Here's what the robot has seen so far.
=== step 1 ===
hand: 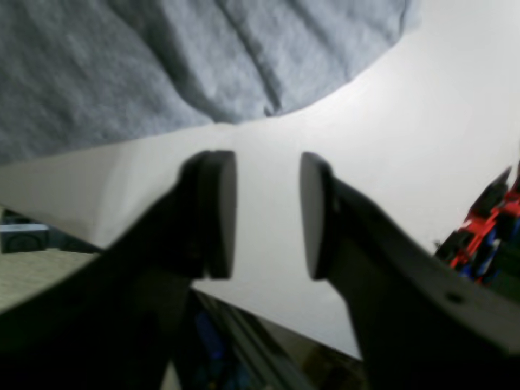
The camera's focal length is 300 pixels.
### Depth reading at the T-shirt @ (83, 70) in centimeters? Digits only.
15.6

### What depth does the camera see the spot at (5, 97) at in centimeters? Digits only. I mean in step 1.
14.5

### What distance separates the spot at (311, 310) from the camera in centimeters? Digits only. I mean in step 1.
36.6

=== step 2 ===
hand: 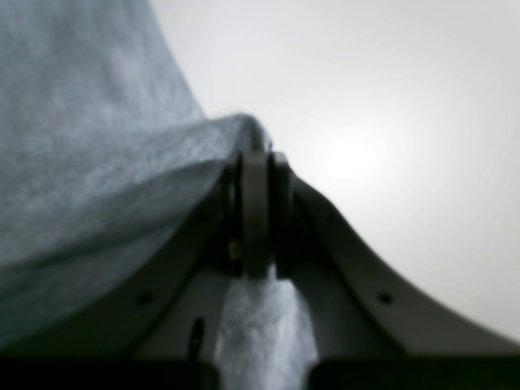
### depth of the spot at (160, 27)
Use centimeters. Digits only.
13.7

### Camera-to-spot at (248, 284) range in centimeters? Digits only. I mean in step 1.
28.6

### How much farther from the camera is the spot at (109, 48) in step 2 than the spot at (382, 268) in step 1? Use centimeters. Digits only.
5.9

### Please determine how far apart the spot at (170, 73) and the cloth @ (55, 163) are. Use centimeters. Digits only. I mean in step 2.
6.1

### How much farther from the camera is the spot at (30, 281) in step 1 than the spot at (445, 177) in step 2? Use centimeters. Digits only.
66.7

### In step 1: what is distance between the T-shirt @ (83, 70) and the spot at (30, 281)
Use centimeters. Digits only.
94.7

